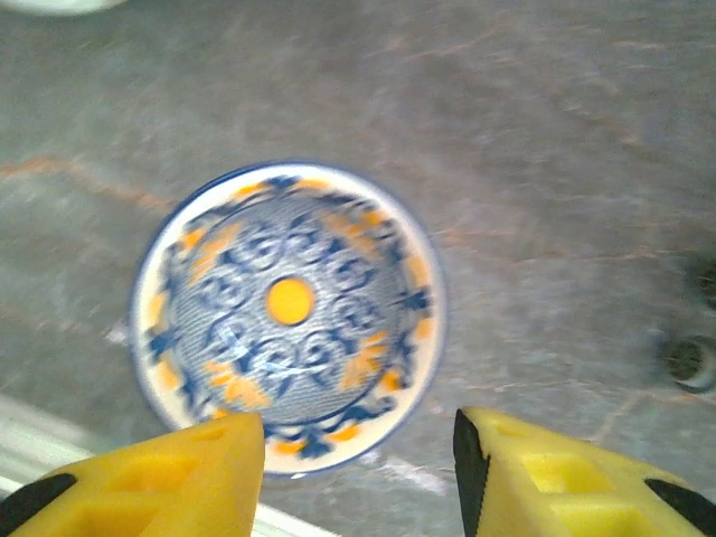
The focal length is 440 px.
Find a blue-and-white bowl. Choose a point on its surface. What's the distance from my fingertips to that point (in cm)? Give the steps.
Where the fingertips would meet: pixel (358, 432), depth ≈ 9.4 cm
Blue-and-white bowl: pixel (289, 314), depth ≈ 21.3 cm
Forward = object depth - fingertip depth = 21.3 - 9.4 = 11.9 cm
Right of the fingertips ≈ -3.2 cm
Down from the fingertips ≈ -1.3 cm
Distance = sqrt(forward^2 + right^2 + down^2) = sqrt(11.9^2 + (-3.2)^2 + (-1.3)^2) = 12.4 cm
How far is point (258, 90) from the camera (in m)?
0.220
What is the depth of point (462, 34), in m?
0.233
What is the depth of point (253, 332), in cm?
21.1
